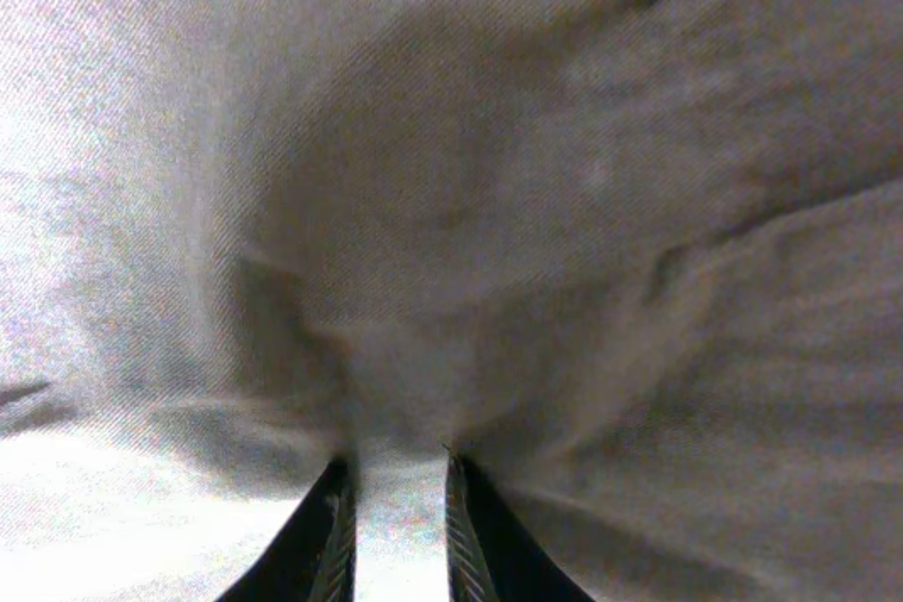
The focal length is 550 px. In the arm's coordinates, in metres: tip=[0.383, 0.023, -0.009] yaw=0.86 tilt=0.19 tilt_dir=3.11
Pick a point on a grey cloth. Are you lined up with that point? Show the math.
Grey cloth: pixel (273, 231)
Where the gripper would land: (398, 500)
Gap right in the image: about -0.018 m
Gap up in the image: about 0.047 m
Image right, in the arm's axes = (cos(yaw), sin(yaw)) = (cos(0.86), sin(0.86)) = (0.652, 0.758)
Image up, in the arm's axes = (-sin(yaw), cos(yaw)) = (-0.758, 0.652)
Move = gap right * image right + gap up * image up = -0.018 * (0.652, 0.758) + 0.047 * (-0.758, 0.652) = (-0.047, 0.017) m
Goal = tip + move = (0.383, 0.023) + (-0.047, 0.017) = (0.336, 0.040) m
Length of the move = sqrt((-0.047)^2 + 0.017^2) = 0.050 m
Lined up (within 0.02 m)? 0.050 >= 0.02, so no
